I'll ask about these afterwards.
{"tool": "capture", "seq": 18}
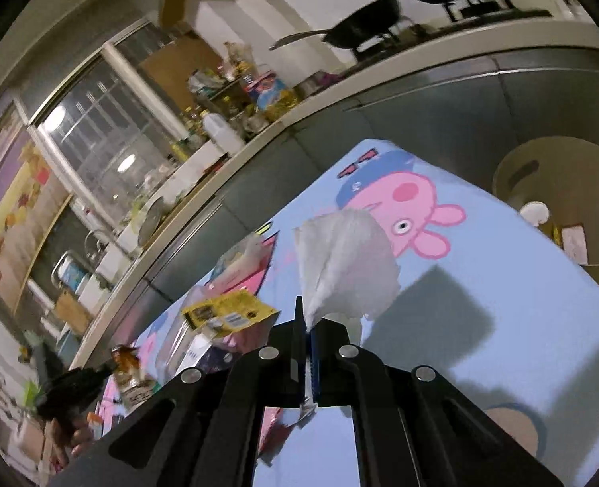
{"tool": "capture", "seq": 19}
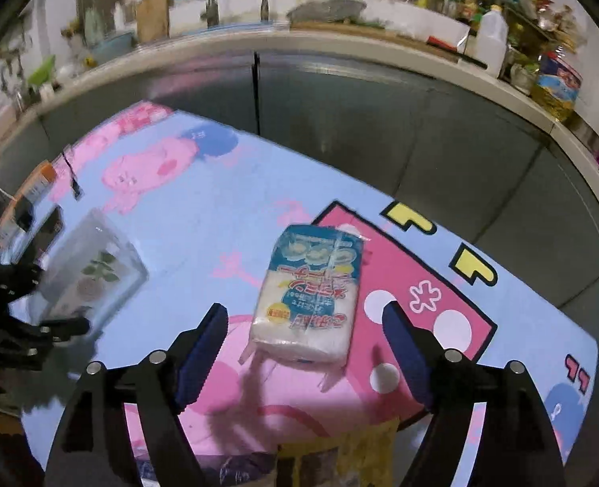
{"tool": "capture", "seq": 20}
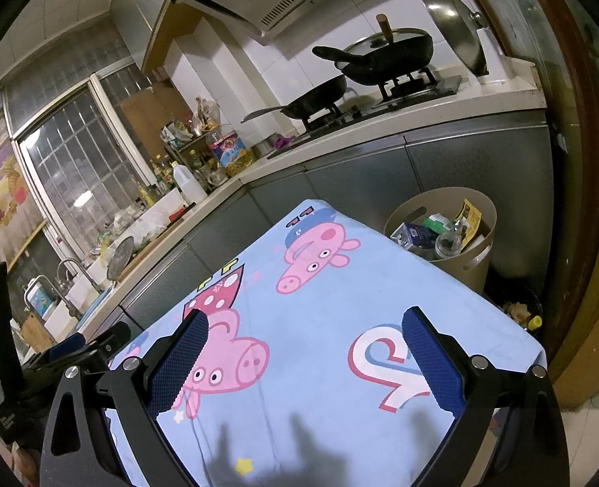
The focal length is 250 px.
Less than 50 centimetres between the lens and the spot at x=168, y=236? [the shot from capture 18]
No.

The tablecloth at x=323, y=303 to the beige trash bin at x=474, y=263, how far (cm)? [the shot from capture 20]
23.7

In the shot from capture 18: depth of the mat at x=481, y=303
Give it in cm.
12.9

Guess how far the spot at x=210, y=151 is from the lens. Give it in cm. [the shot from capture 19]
30.3

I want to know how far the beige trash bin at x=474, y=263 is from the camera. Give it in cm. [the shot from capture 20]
29.8

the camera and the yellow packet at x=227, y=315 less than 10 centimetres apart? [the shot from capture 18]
No.

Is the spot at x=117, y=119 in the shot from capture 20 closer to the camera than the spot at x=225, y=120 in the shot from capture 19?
No.

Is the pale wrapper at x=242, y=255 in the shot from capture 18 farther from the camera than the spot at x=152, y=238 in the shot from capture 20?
No.

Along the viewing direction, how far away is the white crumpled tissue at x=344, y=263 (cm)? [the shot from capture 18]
11.8

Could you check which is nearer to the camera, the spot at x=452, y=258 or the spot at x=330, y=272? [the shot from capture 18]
spot at x=330, y=272

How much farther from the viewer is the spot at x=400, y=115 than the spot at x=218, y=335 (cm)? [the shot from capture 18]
22.9

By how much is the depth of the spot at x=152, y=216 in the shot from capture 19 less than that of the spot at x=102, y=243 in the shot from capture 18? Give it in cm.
85.0

